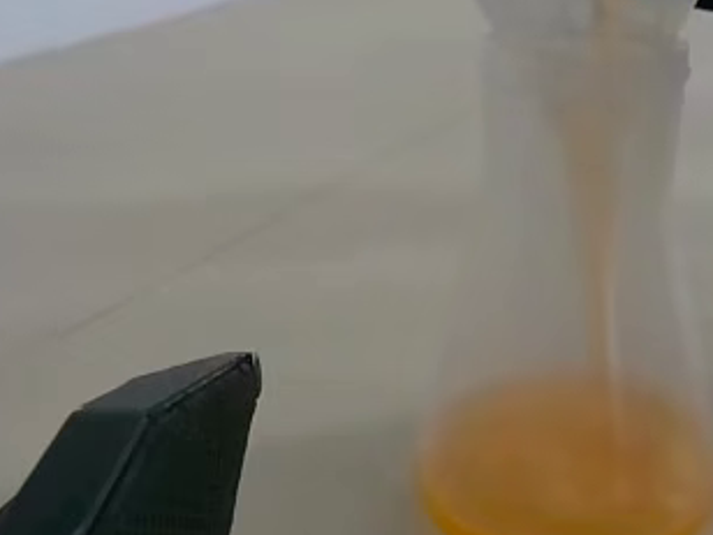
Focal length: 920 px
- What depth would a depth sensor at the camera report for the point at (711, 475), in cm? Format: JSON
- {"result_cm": 24.0}
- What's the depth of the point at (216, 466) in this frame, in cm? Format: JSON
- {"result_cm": 9.1}
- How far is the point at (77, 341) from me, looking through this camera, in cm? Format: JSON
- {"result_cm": 35.1}
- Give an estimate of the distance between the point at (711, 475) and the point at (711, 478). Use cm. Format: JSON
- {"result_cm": 0.1}
